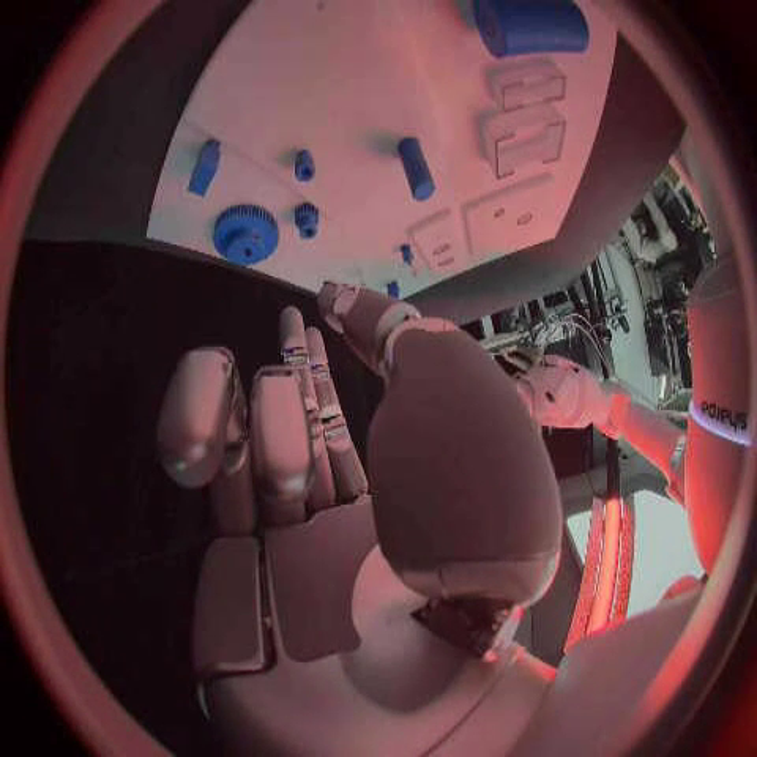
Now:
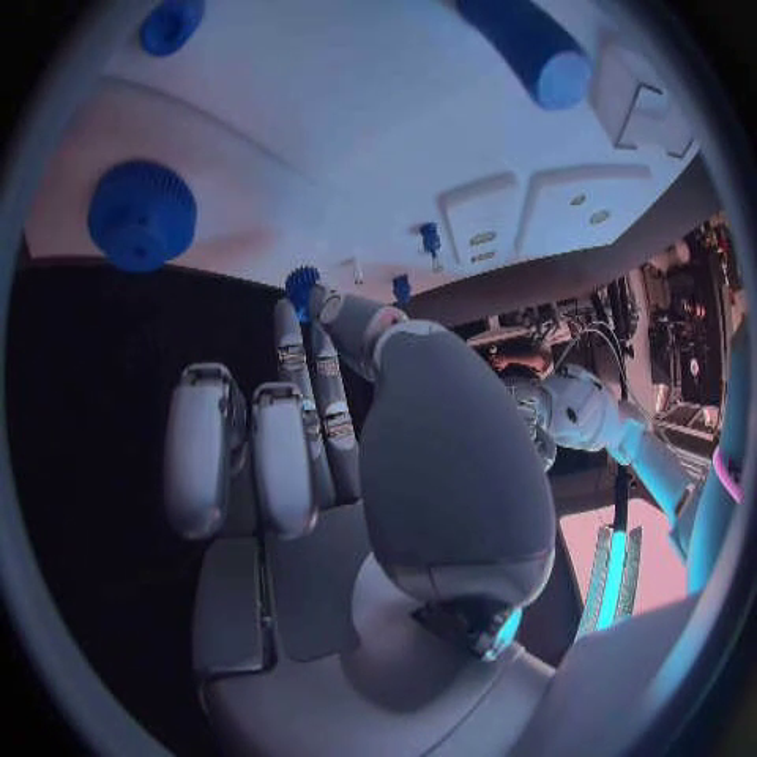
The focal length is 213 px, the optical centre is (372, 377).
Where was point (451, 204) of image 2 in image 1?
[416, 231]
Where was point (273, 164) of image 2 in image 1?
[320, 216]
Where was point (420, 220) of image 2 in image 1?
[398, 243]
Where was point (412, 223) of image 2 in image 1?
[394, 245]
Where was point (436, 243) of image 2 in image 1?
[411, 257]
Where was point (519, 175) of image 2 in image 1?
[452, 208]
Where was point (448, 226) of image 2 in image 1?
[417, 245]
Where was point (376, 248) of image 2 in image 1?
[373, 262]
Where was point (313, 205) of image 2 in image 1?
[337, 237]
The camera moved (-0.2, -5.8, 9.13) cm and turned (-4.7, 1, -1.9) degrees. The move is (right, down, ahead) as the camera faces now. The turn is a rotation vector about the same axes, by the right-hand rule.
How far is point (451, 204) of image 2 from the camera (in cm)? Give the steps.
In image 1: (416, 231)
Lens distortion: too large to triangulate
Estimated depth ≈ 11.5 cm
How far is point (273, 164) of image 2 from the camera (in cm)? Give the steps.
In image 1: (320, 216)
Lens distortion: too large to triangulate
Estimated depth ≈ 7.3 cm
